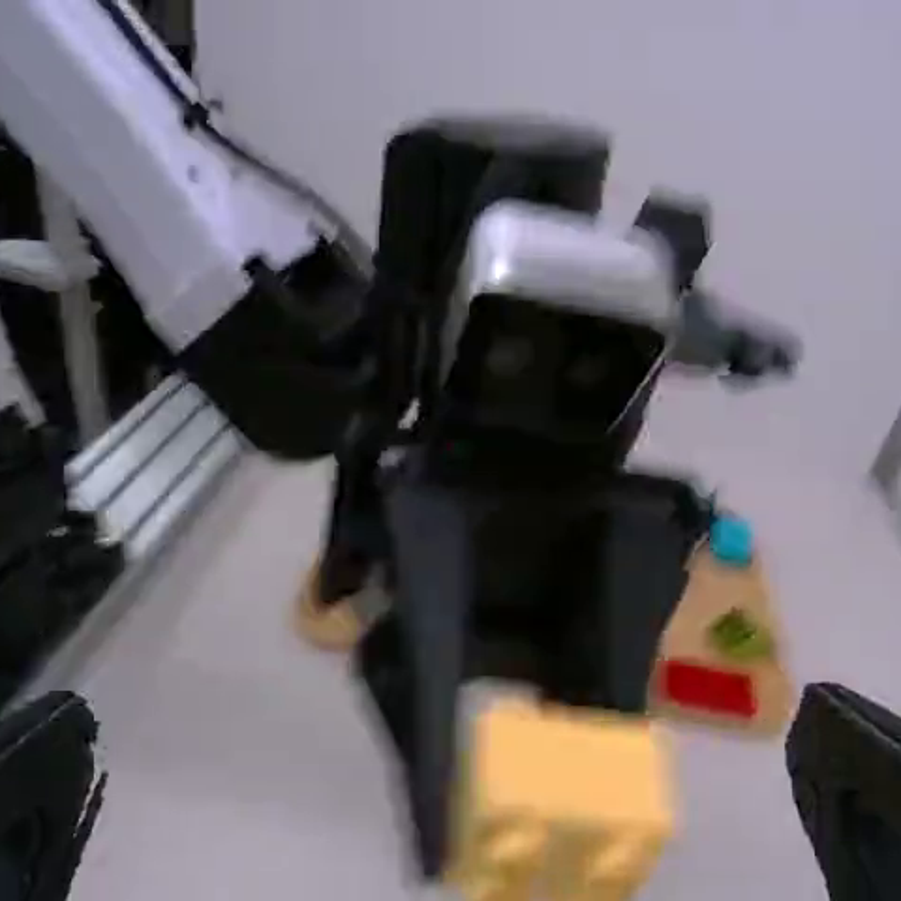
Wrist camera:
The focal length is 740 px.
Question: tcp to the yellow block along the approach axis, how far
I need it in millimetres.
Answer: 10 millimetres

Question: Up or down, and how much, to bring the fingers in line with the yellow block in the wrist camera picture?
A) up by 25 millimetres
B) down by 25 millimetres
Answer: B)

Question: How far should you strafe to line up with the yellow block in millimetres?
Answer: Right by 19 millimetres

